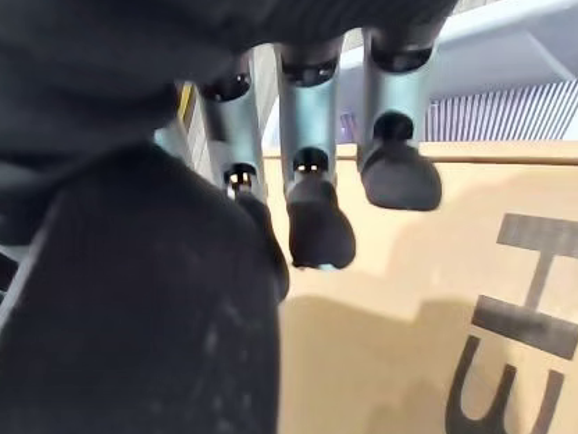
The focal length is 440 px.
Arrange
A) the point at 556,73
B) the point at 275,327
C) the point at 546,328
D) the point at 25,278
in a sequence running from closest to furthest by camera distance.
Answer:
the point at 25,278 < the point at 275,327 < the point at 546,328 < the point at 556,73

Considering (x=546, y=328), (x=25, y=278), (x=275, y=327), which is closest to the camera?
(x=25, y=278)

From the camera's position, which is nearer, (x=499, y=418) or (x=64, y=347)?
(x=64, y=347)

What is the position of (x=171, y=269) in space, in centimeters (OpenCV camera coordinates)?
(-1.9, 0.8, 6.7)

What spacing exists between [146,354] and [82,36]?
43 mm

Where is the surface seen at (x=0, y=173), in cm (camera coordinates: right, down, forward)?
(-4.0, -0.6, 5.6)

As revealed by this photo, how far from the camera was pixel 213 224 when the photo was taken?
75mm

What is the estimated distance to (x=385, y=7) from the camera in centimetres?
8.7

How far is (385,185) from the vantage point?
0.118 m

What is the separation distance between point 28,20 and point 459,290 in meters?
0.214

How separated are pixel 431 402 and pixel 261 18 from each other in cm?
20.1

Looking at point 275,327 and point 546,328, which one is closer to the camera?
point 275,327

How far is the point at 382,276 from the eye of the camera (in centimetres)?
24.9

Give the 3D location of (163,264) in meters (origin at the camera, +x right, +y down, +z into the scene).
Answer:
(-0.020, 0.008, 0.067)

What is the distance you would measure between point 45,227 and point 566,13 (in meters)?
0.321

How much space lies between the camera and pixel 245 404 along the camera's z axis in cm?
7.0

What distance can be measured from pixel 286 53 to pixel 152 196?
2.40 inches

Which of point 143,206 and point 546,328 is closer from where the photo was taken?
point 143,206

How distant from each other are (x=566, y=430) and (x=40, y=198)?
0.210 m

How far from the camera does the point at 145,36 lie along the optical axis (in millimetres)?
56

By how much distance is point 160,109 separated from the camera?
67mm

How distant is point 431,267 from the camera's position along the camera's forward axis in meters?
0.234

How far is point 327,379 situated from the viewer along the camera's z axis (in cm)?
25.8
